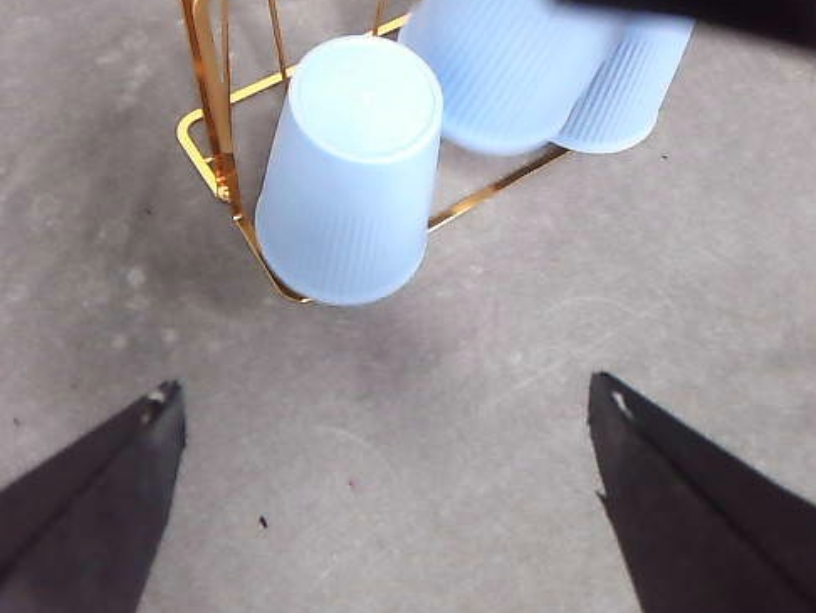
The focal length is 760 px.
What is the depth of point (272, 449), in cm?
36.6
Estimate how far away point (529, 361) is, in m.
0.400
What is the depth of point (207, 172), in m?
0.422
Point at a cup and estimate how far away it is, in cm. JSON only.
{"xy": [345, 204], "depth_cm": 24.6}
